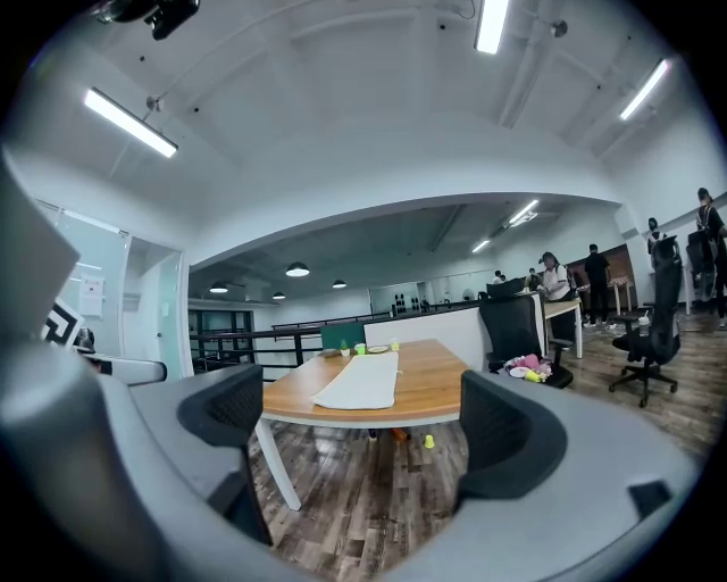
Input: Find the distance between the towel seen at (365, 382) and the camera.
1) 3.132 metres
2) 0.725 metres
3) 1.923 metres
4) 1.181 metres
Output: 2)
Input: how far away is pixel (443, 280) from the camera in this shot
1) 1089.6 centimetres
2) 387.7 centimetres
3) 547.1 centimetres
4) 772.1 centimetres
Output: 3)
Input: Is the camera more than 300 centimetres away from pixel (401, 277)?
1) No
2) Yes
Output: 2)
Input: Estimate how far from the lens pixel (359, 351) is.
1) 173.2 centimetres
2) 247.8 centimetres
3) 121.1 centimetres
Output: 3)
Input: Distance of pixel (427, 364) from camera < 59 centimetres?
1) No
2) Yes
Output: 1)
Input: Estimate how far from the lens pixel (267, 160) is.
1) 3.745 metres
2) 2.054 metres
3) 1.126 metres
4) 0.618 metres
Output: 2)
